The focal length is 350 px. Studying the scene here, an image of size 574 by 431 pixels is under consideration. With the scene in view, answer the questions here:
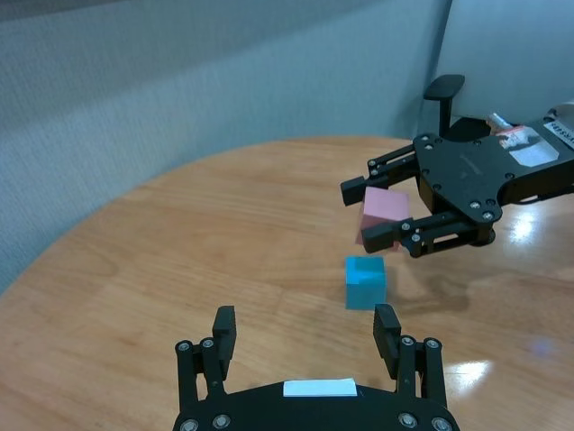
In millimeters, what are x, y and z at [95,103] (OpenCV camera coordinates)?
(-222, -130, 404)

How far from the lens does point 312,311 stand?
0.933ft

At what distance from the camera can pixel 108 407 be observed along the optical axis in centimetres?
23.6

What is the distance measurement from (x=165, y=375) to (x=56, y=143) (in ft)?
0.944

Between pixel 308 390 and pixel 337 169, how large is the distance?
1.220 ft

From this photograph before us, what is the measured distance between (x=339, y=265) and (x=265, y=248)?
76mm

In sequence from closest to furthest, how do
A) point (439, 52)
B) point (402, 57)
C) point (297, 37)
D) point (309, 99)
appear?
point (297, 37)
point (309, 99)
point (402, 57)
point (439, 52)

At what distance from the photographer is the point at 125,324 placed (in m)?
0.292

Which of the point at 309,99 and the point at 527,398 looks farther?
the point at 309,99

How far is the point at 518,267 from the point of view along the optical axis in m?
0.299

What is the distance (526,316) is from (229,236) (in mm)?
268

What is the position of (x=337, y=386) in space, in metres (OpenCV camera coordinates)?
(0.016, 0.054, 0.111)

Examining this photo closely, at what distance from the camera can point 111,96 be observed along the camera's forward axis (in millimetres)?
416

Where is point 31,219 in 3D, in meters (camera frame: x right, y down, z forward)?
(-0.283, 0.005, 0.385)

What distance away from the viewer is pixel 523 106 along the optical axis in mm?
1147

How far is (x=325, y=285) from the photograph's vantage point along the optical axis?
1.001 ft

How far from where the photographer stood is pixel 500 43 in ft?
3.569

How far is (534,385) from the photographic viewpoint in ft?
0.727

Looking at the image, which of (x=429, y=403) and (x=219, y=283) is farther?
(x=219, y=283)

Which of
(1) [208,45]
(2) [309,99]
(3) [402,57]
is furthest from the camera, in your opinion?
(3) [402,57]

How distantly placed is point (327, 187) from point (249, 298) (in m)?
0.182

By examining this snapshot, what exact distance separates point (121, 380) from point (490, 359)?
0.850 feet

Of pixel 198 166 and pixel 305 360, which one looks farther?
pixel 198 166
